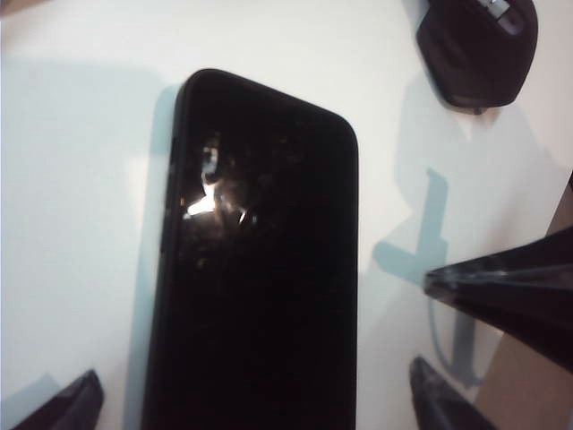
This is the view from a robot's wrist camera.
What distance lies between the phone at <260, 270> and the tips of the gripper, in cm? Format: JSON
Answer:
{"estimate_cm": 5}
